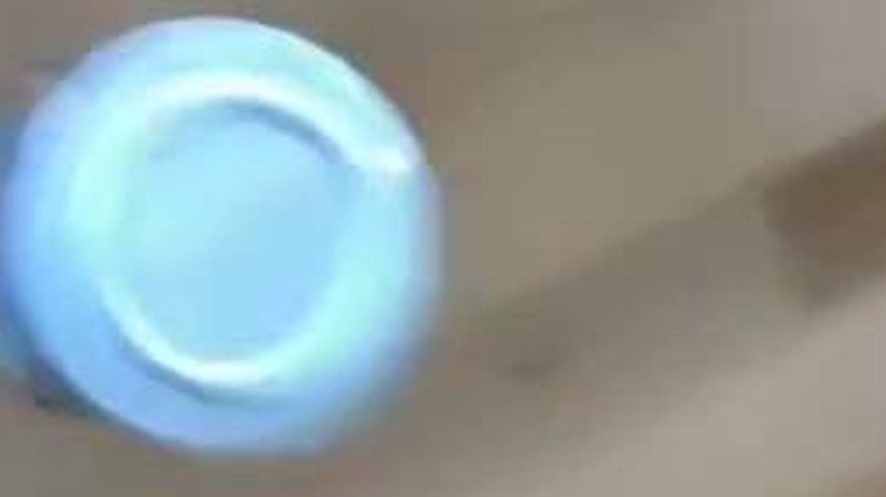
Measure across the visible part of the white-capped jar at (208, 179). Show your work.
Physical span ≈ 4.4 cm
Endpoints: (208, 19), (208, 453)
Span in the image = 453 − 19 = 434 px
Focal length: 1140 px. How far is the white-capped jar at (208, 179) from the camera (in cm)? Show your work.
Distance from the camera = focal length × physical span / span in the image = 1140 × 4.4 / 434 = 11.6 cm
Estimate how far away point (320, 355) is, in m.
0.120
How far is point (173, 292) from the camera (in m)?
0.114
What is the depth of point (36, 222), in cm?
11.0
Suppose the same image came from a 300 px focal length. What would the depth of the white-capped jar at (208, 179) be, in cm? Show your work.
Distance from the camera = focal length × physical span / span in the image = 300 × 4.4 / 434 = 3.0 cm
